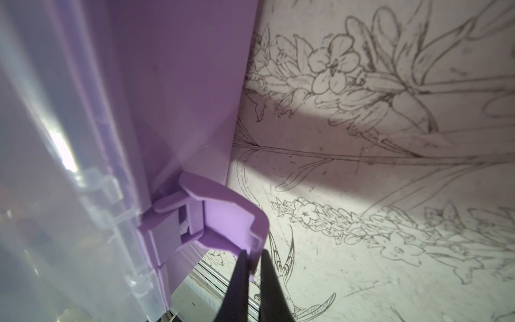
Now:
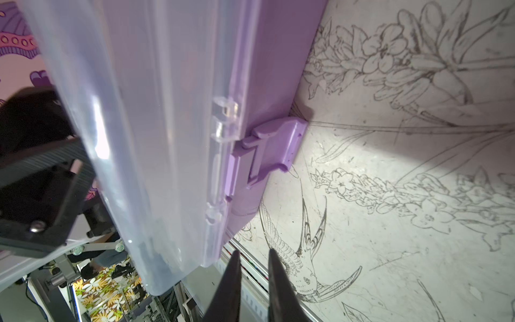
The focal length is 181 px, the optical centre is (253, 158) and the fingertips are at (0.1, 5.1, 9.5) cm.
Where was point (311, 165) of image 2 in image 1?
[271, 194]
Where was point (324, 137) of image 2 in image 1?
[281, 164]
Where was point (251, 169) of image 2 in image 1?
[188, 227]
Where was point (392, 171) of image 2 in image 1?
[356, 202]
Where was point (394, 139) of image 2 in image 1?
[355, 169]
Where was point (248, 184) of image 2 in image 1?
[186, 243]
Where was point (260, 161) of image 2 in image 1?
[200, 215]
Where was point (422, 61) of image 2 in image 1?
[379, 81]
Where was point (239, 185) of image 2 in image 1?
[168, 250]
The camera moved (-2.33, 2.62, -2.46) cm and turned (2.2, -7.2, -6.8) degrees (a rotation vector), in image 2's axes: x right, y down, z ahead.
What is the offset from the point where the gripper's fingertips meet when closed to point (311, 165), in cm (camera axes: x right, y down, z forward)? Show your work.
In image 1: (271, 194)
Lens distortion: small
Corrected for the turn = (271, 194) rotated by (-2.2, 7.2, 6.8) degrees = (290, 205)
Shift in y = 205 - 165 = 40 px
Pixels from centre = 205 - 158 = 47 px
Depth = (focal length · move down - pixels from centre · move ahead) / shift = (181 · 2.62 - 47 · (-2.46)) / 40 = (474.22 - (-115.62)) / 40 = 589.84 / 40 = 14.7 cm
Right of the camera = (x - centre x) · depth / focal length = (311 - 253) · 14.7 / 181 = 4.7 cm
Down from the camera = (y - centre y) · depth / focal length = (165 - 158) · 14.7 / 181 = 0.6 cm
Offset = (right, down, depth) - fingertips = (4.7, 0.6, 14.7) - (0.1, 5.1, 9.5) = (4.6, -4.5, 5.2) cm
Would the fingertips close on that exact spot? no
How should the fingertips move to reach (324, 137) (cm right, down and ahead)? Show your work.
In image 1: (281, 164)
Lens distortion: small
Corrected for the turn = (281, 164) rotated by (-2.2, 7.2, 6.8) degrees = (304, 176)
Shift in y = 176 - 137 = 39 px
Pixels from centre = 176 - 158 = 18 px
Depth = (focal length · move down - pixels from centre · move ahead) / shift = (181 · 2.62 - 18 · (-2.46)) / 39 = (474.22 - (-44.28)) / 39 = 518.5 / 39 = 13.3 cm
Right of the camera ≈ 5.3 cm
Down from the camera ≈ -1.4 cm
Offset = (right, down, depth) - fingertips = (5.3, -1.4, 13.3) - (0.1, 5.1, 9.5) = (5.2, -6.5, 3.8) cm
Would the fingertips close on that exact spot? no
